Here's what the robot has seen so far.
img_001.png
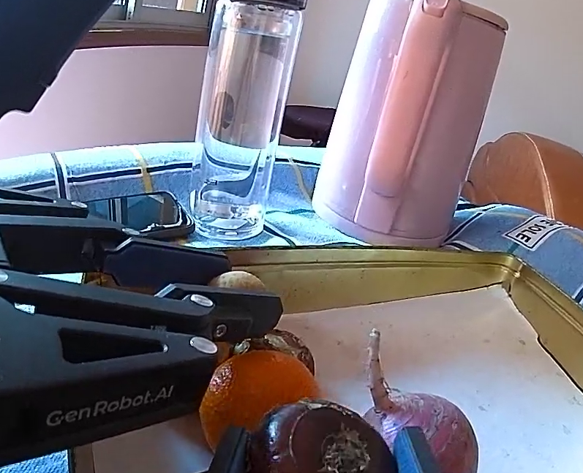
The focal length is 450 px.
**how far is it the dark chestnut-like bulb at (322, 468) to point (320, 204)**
about 13.5 inches

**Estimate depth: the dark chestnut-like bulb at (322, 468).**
about 3.7 inches

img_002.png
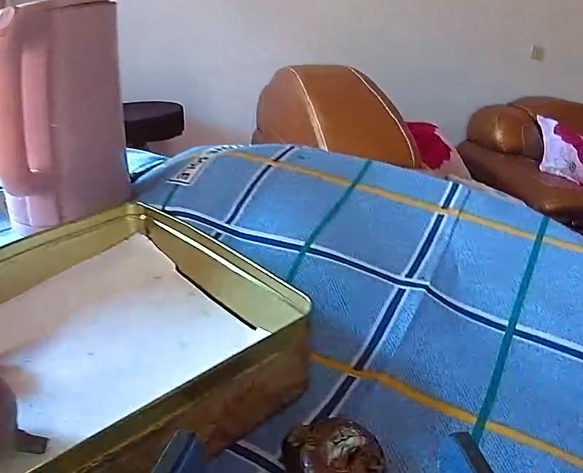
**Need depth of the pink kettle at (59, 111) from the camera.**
about 13.6 inches

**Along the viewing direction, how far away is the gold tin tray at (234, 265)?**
about 10.6 inches

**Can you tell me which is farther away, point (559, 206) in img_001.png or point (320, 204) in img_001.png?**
point (559, 206) in img_001.png

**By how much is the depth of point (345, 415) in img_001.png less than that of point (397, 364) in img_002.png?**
5.2 inches

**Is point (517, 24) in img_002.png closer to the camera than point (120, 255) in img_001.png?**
no

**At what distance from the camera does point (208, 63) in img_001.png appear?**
about 12.3 inches

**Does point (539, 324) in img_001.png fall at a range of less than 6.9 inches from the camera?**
no

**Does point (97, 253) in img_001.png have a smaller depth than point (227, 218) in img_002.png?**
yes

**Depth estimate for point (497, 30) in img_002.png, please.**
about 89.5 inches

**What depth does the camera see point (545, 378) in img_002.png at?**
about 9.0 inches

